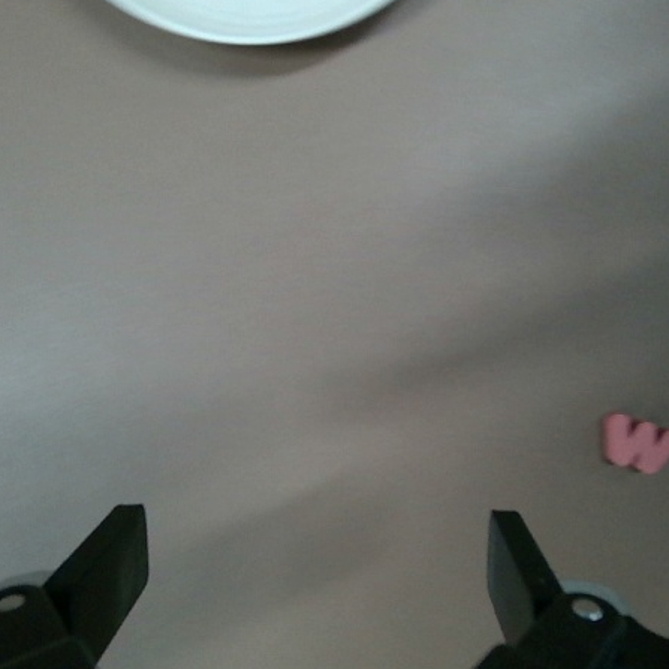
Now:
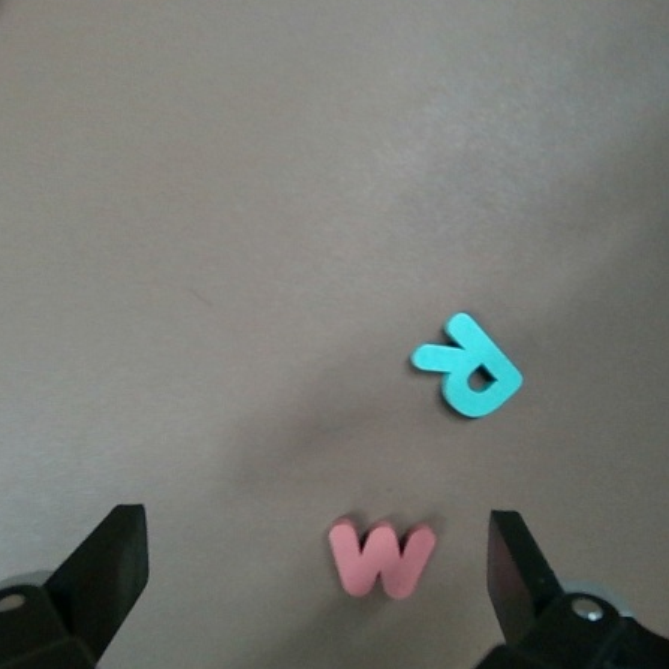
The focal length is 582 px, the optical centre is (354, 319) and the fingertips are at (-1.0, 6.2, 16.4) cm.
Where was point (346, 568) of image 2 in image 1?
[614, 444]
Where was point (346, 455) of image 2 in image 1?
[627, 368]
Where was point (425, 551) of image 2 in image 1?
out of view
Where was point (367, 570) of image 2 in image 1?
[629, 449]
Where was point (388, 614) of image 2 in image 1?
[640, 482]
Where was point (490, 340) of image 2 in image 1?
out of view
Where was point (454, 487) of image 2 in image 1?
out of view
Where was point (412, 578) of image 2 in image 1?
[660, 461]
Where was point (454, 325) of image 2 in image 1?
out of view
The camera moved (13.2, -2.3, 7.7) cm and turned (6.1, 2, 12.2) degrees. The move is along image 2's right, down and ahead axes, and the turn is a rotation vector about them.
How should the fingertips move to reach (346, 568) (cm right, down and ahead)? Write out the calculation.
Match in image 1: (614, 444)
Lens distortion: small
With the camera's turn undone = (614, 444) rotated by (-6.1, -2, -12.2) degrees = (623, 451)
Shift in x = 623 - 346 = 277 px
Pixels from centre = 623 - 354 = 269 px
Depth = (focal length * move right - pixels from centre * move ahead) / shift = (582 * 13.2 - 269 * 7.7) / 277 = (7682.4 - 2071.3) / 277 = 5611.1 / 277 = 20.3 cm
Right of the camera = (x - centre x) * depth / focal length = (346 - 354) * 20.3 / 582 = -0.3 cm
Down from the camera = (y - centre y) * depth / focal length = (568 - 319) * 20.3 / 582 = 8.7 cm
From the fingertips = (right, down, depth) - fingertips = (-0.3, 8.7, 20.3) - (-1.0, 6.2, 16.4) = (0.7, 2.5, 3.9) cm
Would closing now pinch that exact spot? no
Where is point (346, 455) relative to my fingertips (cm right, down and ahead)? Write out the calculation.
Match in image 1: (627, 368)
Lens distortion: small
With the camera's turn undone = (627, 368) rotated by (-6.1, -2, -12.2) degrees = (616, 373)
Shift in x = 616 - 346 = 270 px
Pixels from centre = 616 - 354 = 262 px
Depth = (focal length * move right - pixels from centre * move ahead) / shift = (582 * 13.2 - 262 * 7.7) / 270 = (7682.4 - 2017.4) / 270 = 5665 / 270 = 21.0 cm
Right of the camera = (x - centre x) * depth / focal length = (346 - 354) * 21.0 / 582 = -0.3 cm
Down from the camera = (y - centre y) * depth / focal length = (455 - 319) * 21.0 / 582 = 4.9 cm
From the fingertips = (right, down, depth) - fingertips = (-0.3, 4.9, 21.0) - (-1.0, 6.2, 16.4) = (0.7, -1.3, 4.6) cm
Would closing now pinch that exact spot? no
